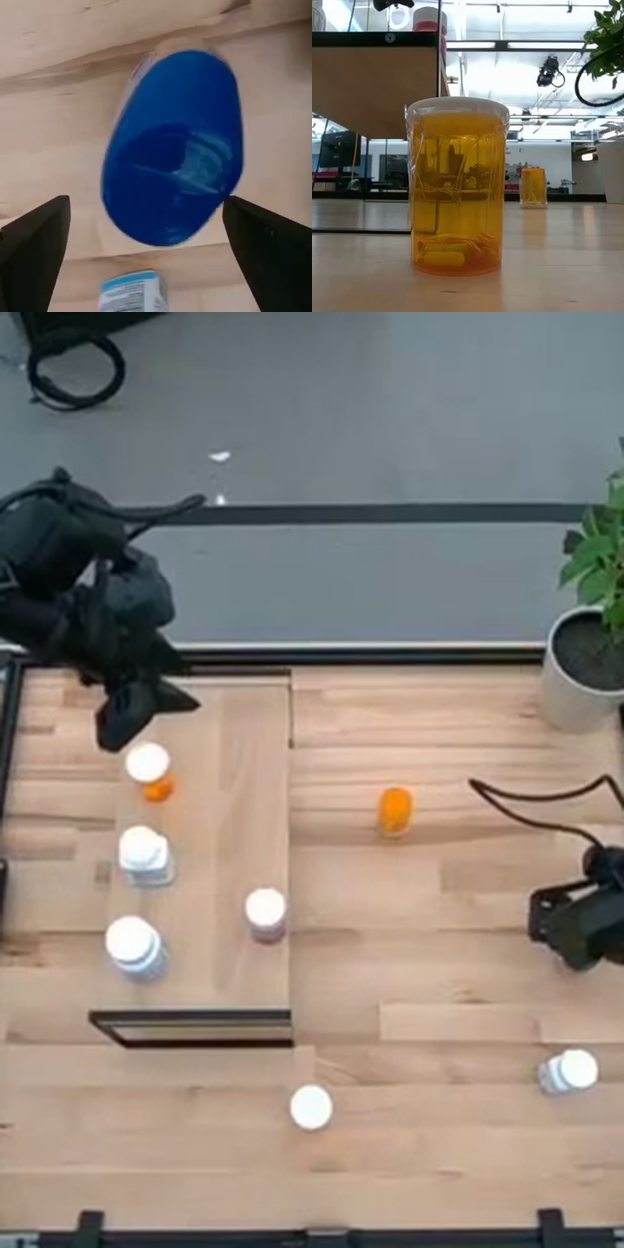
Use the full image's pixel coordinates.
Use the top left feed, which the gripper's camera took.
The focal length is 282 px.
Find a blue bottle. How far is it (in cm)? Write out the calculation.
Location: (173, 142)
Opposite edges: (112, 128), (242, 157)
Apparent size = √((242 − 112)² + (157 − 128)²) = 133 px
Physical size ≈ 4.1 cm
Depth = focal length × physical size / apparent size = 282 × 4.1 / 133 = 8.7 cm
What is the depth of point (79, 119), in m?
0.17
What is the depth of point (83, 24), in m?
0.15
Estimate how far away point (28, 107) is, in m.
0.17
